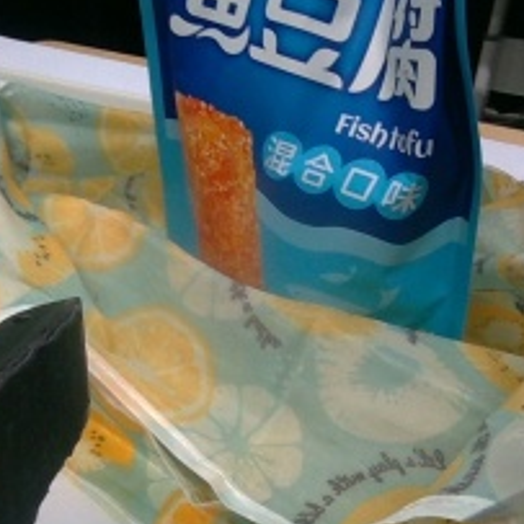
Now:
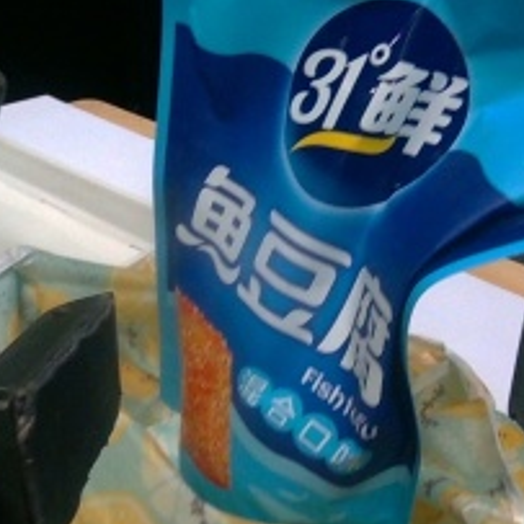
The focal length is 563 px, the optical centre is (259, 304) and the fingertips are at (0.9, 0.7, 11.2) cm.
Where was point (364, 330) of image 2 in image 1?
[402, 38]
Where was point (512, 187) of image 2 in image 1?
out of view
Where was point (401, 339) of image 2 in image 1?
[454, 13]
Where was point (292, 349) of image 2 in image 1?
[321, 97]
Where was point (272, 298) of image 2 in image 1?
[292, 42]
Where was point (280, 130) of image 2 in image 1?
out of view
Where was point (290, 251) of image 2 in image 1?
out of view
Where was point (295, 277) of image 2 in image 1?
[315, 9]
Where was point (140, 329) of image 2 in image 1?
[139, 187]
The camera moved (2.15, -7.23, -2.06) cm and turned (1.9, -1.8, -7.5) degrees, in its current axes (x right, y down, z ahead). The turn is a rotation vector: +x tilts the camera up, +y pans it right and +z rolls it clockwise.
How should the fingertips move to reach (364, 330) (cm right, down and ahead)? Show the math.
Match in image 1: (402, 38)
Lens distortion: small
Corrected for the turn = (402, 38) rotated by (-1.9, 1.8, 7.5) degrees = (451, 80)
Parallax in y = 80 - 330 = -250 px
Pixels from centre = 80 - 304 = -224 px
Depth = (focal length * move down - pixels from centre * move ahead) / parallax = (563 * (-7.23) - (-224) * (-2.06)) / (-250) = (-4070.49 - 461.44) / (-250) = -4531.93 / (-250) = 18.1 cm
Right of the camera = (x - centre x) * depth / focal length = (364 - 259) * 18.1 / 563 = 3.4 cm
Down from the camera = (y - centre y) * depth / focal length = (330 - 304) * 18.1 / 563 = 0.8 cm
From the fingertips = (right, down, depth) - fingertips = (3.4, 0.8, 18.1) - (0.9, 0.7, 11.2) = (2.5, 0.1, 6.9) cm
Between the fingers? no
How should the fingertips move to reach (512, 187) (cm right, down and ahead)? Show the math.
Match in image 1: out of view, so can't triangulate
Depth by eye ≈ 14.0 cm
Right of the camera = (x - centre x) * depth / focal length = (512 - 259) * 14.0 / 563 = 6.3 cm
Down from the camera = (y - centre y) * depth / focal length = (187 - 304) * 14.0 / 563 = -2.9 cm
From the fingertips = (right, down, depth) - fingertips = (6.3, -2.9, 14.0) - (0.9, 0.7, 11.2) = (5.4, -3.6, 2.8) cm
Between the fingers? no
